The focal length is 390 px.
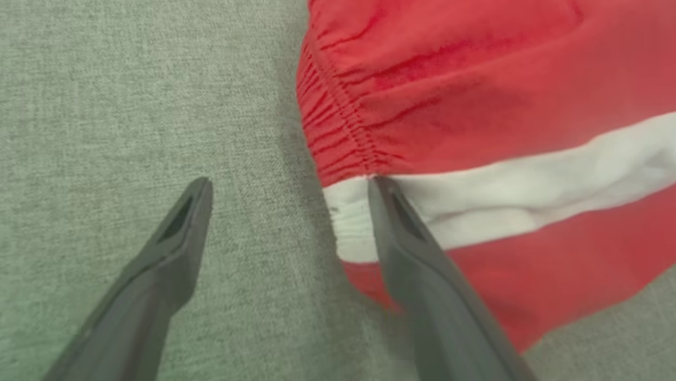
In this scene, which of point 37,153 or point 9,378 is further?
point 37,153

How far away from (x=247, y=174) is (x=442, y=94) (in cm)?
6.3

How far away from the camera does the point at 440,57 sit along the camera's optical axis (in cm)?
11.5

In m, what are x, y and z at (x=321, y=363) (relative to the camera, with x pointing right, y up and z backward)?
(-0.005, -0.048, -0.110)

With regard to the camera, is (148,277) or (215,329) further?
(215,329)

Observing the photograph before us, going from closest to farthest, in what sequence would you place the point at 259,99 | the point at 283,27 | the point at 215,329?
the point at 215,329 < the point at 259,99 < the point at 283,27

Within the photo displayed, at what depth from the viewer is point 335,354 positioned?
0.112 m

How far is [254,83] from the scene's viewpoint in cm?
14.0

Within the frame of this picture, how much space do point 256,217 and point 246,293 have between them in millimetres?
23

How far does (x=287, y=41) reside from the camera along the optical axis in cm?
15.4

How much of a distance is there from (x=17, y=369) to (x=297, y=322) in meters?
0.071

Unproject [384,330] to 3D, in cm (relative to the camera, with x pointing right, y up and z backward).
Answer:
(1.4, -4.2, -11.9)

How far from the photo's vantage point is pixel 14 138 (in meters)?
0.103

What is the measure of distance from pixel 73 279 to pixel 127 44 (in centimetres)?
8.5

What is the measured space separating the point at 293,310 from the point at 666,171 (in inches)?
5.46

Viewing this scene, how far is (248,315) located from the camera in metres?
0.107

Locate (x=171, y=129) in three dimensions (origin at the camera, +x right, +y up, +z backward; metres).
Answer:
(-0.054, 0.020, -0.121)

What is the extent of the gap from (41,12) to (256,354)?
0.466 feet

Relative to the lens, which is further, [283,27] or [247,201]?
[283,27]

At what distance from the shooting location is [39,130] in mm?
106

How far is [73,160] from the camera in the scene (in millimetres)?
106

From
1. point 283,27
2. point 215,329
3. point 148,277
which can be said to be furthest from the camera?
point 283,27

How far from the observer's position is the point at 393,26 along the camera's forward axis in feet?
0.384
